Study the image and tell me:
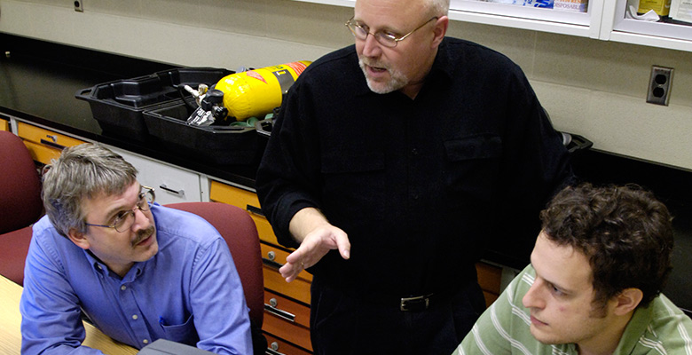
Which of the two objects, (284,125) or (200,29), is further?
(200,29)

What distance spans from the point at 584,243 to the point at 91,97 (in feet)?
6.85

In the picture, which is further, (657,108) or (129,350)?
(657,108)

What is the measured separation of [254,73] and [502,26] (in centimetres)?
90

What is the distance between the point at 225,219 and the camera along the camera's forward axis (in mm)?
1824

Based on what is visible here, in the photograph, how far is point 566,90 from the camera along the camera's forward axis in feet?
6.95

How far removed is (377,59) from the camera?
1.42 metres

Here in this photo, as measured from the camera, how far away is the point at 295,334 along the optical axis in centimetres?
242

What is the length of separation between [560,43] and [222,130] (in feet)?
3.70

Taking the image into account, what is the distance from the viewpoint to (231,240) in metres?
1.80

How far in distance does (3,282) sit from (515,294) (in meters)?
1.38

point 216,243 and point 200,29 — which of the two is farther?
point 200,29

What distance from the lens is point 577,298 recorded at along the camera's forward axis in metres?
1.10

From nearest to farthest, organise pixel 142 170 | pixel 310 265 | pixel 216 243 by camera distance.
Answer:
pixel 310 265
pixel 216 243
pixel 142 170

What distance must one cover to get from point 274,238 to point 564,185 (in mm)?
1110

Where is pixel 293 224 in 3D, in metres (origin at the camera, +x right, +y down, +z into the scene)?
(-0.12, 0.11, 1.52)

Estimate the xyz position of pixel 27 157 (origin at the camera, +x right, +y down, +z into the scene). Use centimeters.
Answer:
(-120, -8, 253)

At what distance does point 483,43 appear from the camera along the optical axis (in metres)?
2.25

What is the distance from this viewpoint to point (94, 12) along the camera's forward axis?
3.44 meters

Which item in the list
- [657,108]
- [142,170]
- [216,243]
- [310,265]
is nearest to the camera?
[310,265]

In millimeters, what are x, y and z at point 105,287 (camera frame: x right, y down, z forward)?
(-585, 268, 1625)

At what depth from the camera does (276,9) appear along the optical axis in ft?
8.97

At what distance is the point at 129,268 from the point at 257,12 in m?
1.48
